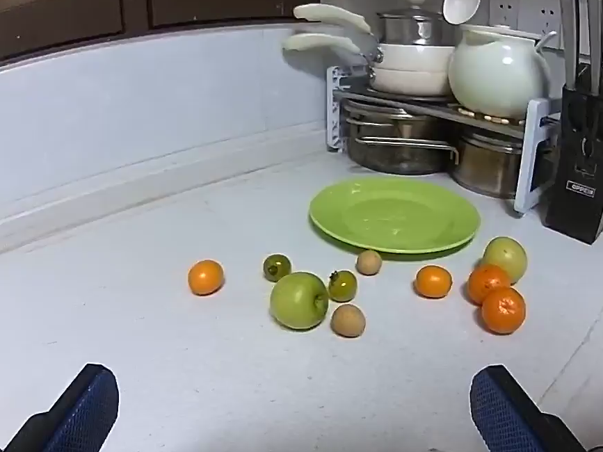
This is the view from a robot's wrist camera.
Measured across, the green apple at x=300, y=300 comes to 5.0 centimetres.
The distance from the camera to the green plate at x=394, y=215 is 56.2 centimetres.
